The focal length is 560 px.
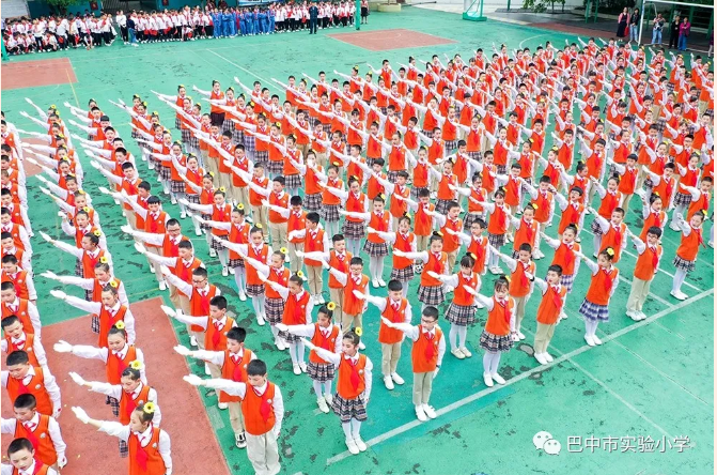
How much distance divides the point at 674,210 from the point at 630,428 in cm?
548

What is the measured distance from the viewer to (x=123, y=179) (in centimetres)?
861

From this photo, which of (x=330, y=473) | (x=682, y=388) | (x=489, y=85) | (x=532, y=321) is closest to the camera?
(x=330, y=473)

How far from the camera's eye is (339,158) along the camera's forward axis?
10.5m

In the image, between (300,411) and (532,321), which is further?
(532,321)

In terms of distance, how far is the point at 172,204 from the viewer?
11102 mm

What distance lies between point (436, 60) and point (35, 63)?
1658 cm

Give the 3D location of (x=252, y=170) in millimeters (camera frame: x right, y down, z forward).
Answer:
(-1831, -1156, 9656)

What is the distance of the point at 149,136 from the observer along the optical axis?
35.9 ft

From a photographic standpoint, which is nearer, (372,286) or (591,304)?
(591,304)

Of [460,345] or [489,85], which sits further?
[489,85]

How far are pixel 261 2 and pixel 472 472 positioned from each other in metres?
32.0

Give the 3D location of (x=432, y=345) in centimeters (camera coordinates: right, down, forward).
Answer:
(75, 110, 570)

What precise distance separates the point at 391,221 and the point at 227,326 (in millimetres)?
4370

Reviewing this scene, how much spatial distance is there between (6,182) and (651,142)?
38.3 feet

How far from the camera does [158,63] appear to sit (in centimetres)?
2227

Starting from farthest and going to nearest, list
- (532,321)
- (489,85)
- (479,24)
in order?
1. (479,24)
2. (489,85)
3. (532,321)

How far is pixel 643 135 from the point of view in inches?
436

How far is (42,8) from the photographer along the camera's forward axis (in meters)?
30.6

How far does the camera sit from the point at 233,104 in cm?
1311

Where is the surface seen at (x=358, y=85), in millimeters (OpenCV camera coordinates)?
(0, -4241, 15539)

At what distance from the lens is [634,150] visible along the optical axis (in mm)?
12422

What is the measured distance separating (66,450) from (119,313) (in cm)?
145
